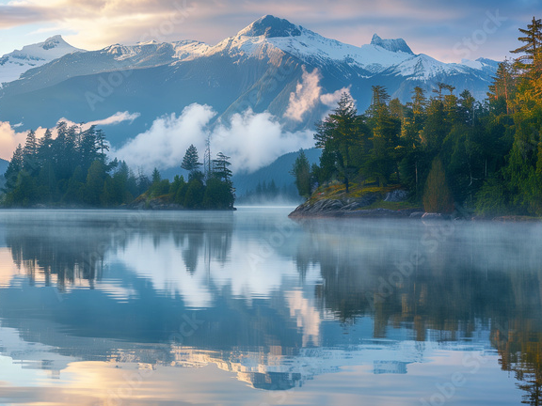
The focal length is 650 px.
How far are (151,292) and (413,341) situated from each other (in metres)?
10.8

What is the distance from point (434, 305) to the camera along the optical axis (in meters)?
20.9

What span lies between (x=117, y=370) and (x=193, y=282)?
14.1 meters

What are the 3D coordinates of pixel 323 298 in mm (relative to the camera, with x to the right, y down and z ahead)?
(1705, 3182, 22233)

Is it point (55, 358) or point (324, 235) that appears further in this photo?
point (324, 235)

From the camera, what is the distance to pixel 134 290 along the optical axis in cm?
2365

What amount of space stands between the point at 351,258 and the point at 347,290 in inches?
518

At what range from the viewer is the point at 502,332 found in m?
16.8

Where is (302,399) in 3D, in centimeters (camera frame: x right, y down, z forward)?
(49, 316, 1068)

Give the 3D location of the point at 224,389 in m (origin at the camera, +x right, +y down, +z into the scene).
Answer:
(-0.80, 3.18, 11.16)

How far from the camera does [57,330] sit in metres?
16.0

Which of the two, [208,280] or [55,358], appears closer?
[55,358]

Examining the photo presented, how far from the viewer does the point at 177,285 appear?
25434mm

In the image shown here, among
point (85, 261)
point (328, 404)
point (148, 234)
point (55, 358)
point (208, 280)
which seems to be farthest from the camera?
point (148, 234)

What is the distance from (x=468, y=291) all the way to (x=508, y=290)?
1.54 m

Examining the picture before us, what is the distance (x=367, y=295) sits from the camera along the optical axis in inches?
900

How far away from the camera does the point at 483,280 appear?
90.0 feet

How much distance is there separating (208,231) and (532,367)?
57698mm

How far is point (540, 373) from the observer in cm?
1282

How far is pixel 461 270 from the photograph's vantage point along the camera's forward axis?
3150cm

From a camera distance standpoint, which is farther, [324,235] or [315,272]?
[324,235]

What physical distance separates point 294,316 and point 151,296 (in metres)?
6.01

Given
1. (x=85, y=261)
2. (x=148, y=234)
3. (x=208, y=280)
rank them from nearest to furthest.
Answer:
1. (x=208, y=280)
2. (x=85, y=261)
3. (x=148, y=234)
